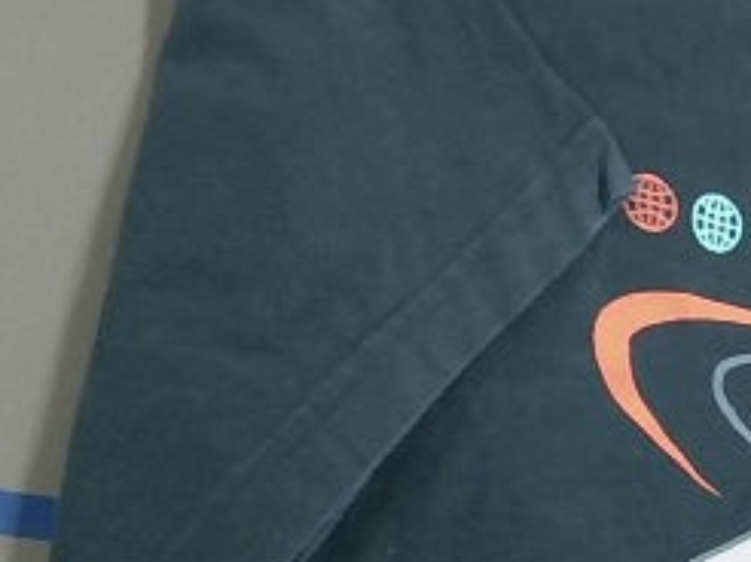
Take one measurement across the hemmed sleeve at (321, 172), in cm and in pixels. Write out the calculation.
Actual span ≈ 12.3 cm
Edges: (144, 131), (589, 236)
Span in pixels = √((589 - 144)² + (236 - 131)²) = 457 px
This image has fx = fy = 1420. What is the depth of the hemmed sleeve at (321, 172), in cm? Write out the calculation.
Depth = focal length · actual span / span in pixels = 1420 · 12.3 / 457 = 38.2 cm
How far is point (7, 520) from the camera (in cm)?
32.1
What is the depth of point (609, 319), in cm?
40.0
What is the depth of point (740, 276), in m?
0.421
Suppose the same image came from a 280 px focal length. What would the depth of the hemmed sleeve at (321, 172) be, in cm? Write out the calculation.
Depth = focal length · actual span / span in pixels = 280 · 12.3 / 457 = 7.5 cm
